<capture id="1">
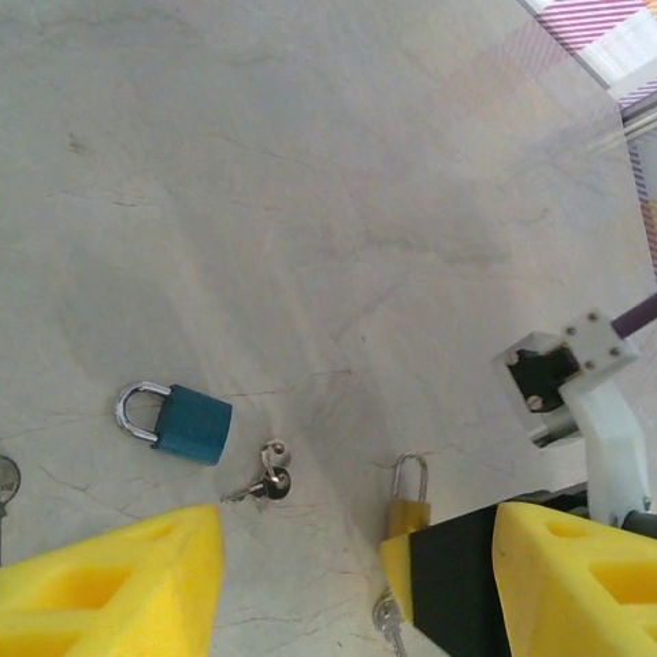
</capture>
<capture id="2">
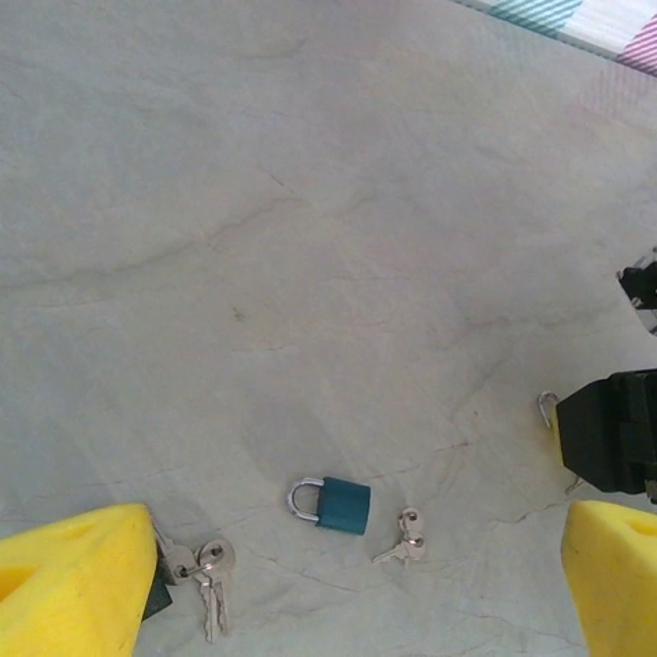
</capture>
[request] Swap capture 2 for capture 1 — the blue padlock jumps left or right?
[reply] left
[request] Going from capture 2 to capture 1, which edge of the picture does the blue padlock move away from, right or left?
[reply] right
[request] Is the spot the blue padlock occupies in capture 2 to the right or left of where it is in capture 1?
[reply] right
